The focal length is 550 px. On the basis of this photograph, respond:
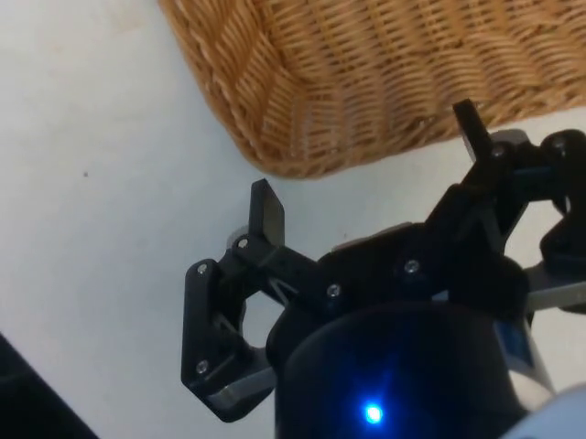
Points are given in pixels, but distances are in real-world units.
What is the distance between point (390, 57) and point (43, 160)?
24.6cm

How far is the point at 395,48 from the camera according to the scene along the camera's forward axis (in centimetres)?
31.9

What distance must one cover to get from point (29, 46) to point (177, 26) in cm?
12.7

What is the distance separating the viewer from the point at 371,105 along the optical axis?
1.049 ft

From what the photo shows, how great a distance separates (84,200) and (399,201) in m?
0.227

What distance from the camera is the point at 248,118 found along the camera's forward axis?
1.007ft

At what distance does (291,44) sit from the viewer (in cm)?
32.4

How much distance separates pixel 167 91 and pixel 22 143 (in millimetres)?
113

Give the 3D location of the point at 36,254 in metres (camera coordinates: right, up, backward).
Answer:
(-0.205, -0.020, -0.445)

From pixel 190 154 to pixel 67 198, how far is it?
104mm

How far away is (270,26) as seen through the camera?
320mm

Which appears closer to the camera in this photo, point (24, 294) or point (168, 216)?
point (168, 216)

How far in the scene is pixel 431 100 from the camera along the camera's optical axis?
306 mm

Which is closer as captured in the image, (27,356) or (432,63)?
(432,63)

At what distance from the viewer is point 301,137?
329 millimetres

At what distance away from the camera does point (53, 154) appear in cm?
38.7

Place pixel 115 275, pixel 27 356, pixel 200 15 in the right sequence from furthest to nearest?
1. pixel 27 356
2. pixel 115 275
3. pixel 200 15

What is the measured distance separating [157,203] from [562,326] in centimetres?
33.3

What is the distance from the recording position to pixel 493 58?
30.5 cm

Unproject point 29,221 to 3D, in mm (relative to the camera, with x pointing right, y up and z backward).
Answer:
(-200, 6, -425)

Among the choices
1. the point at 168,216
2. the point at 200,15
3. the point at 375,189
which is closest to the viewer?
the point at 200,15

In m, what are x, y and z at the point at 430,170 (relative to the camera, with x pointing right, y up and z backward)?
(0.090, 0.039, -0.370)
